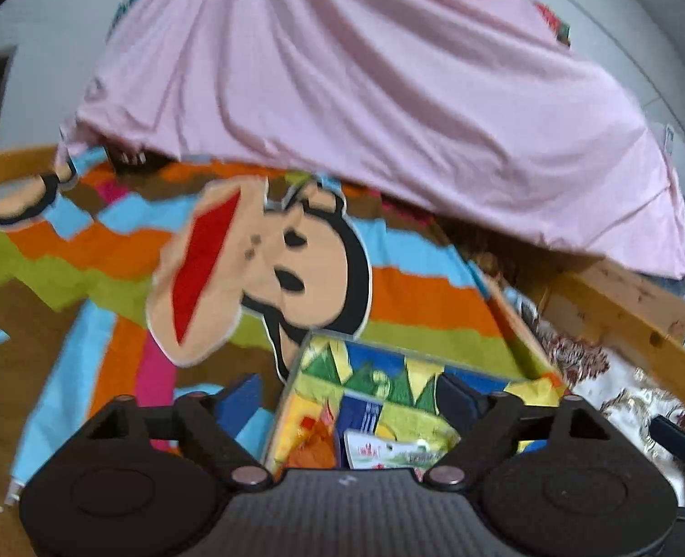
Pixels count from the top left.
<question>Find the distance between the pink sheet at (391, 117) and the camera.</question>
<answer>60.1 cm.</answer>
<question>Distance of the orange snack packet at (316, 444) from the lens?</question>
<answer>26.8 cm.</answer>
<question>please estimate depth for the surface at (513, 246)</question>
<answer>81.9 cm.</answer>
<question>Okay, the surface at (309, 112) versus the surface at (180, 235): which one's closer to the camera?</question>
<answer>The surface at (180, 235).</answer>
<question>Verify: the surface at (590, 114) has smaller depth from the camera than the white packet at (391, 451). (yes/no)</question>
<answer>No.</answer>
